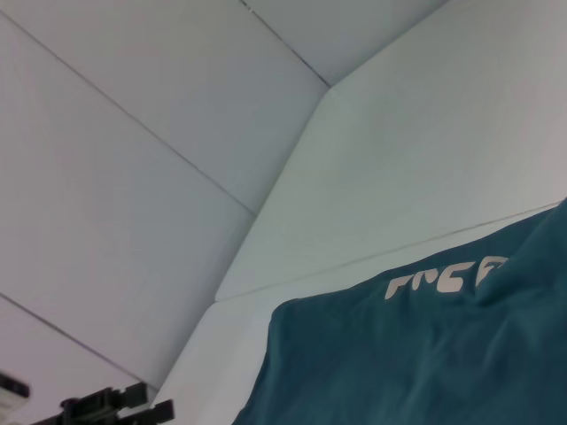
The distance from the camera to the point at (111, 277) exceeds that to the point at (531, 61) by 308 mm.
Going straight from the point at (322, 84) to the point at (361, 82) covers 165 mm.
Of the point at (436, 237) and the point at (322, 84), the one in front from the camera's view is the point at (436, 237).
